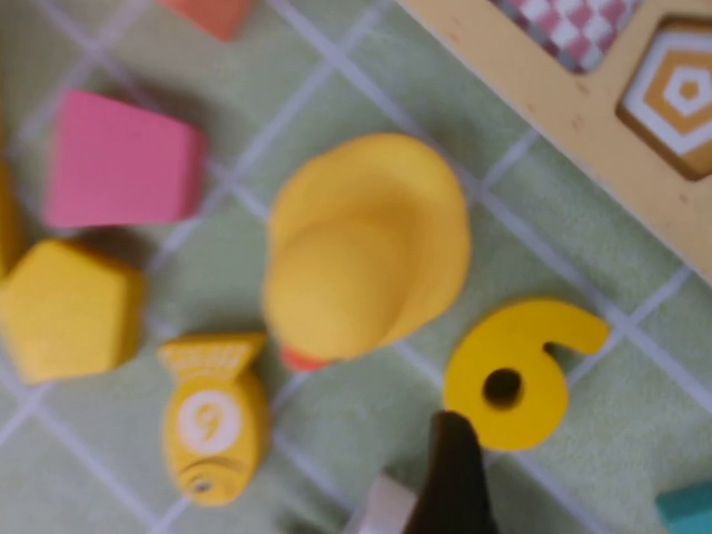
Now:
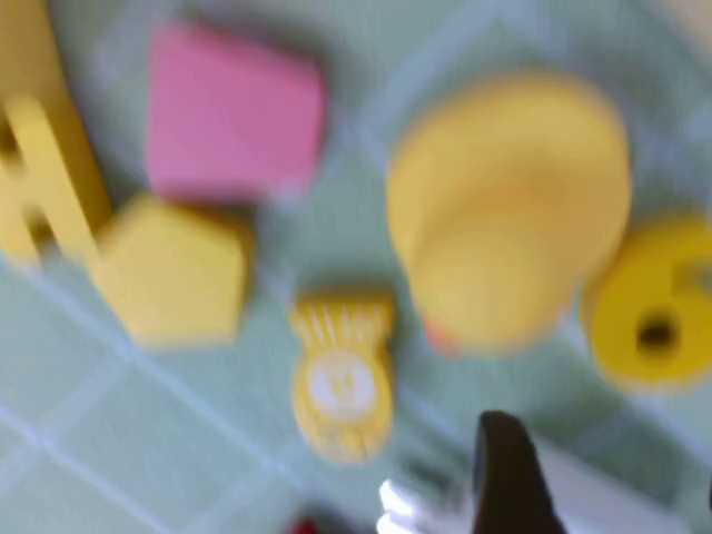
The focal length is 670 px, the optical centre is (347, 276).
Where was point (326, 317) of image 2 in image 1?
[198, 350]
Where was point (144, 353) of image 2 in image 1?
[34, 395]
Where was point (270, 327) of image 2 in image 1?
[153, 369]
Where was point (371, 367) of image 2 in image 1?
[236, 399]
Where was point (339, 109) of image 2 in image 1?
[219, 166]
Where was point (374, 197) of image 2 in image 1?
[249, 244]
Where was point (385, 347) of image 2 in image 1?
[257, 387]
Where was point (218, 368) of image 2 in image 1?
[102, 413]
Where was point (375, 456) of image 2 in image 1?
[251, 512]
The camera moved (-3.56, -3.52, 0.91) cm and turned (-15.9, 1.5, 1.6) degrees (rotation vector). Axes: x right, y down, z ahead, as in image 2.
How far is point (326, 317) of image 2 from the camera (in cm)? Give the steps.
Match in image 1: (198, 350)
Lens distortion: small
Corrected for the turn = (198, 350) rotated by (15.9, -1.5, -1.6) degrees = (178, 167)
Disparity in y = 167 - 317 = -150 px
Pixels from centre = 167 - 276 = -109 px
Depth = (focal length * move down - pixels from centre * move ahead) / disparity = (670 * (-3.52) - (-109) * 0.91) / (-150) = (-2358.4 - (-99.19)) / (-150) = -2259.21 / (-150) = 15.1 cm
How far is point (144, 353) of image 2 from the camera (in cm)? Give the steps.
Match in image 1: (34, 395)
Lens distortion: small
Corrected for the turn = (34, 395) rotated by (15.9, -1.5, -1.6) degrees = (17, 217)
Disparity in y = 217 - 353 = -136 px
Pixels from centre = 217 - 276 = -59 px
Depth = (focal length * move down - pixels from centre * move ahead) / disparity = (670 * (-3.52) - (-59) * 0.91) / (-136) = (-2358.4 - (-53.69)) / (-136) = -2304.71 / (-136) = 16.9 cm
